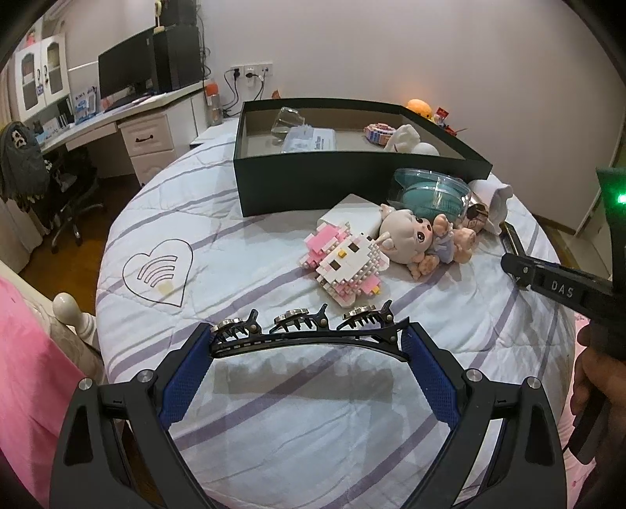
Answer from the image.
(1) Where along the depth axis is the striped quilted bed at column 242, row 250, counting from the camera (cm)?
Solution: 17.1 centimeters.
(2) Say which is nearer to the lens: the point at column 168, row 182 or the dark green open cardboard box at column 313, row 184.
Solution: The dark green open cardboard box at column 313, row 184.
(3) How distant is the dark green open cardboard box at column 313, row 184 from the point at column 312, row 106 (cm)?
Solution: 22.9 centimeters.
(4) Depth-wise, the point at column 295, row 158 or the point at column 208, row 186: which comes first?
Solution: The point at column 295, row 158.
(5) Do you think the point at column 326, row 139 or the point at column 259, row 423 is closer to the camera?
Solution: The point at column 259, row 423.
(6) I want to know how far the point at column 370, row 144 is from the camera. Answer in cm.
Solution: 31.9 centimeters.
